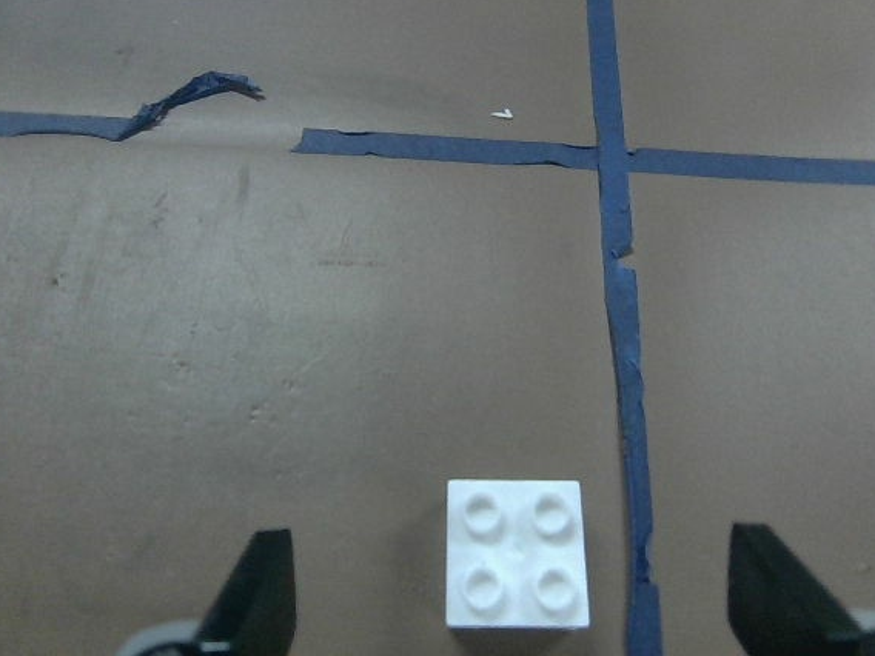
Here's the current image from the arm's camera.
the block located at column 518, row 550 offset from fingertips: 2 mm to the right / 2 mm down / 3 mm forward
